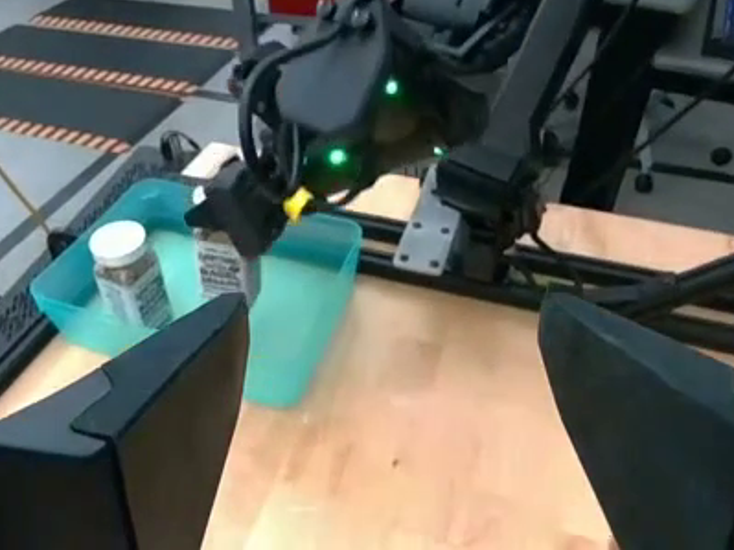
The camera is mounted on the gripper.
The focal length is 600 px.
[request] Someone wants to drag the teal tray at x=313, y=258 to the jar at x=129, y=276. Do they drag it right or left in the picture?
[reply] Left.
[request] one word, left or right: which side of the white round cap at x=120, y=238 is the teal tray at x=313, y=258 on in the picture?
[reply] Right.
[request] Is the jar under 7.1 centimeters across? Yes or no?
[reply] Yes.
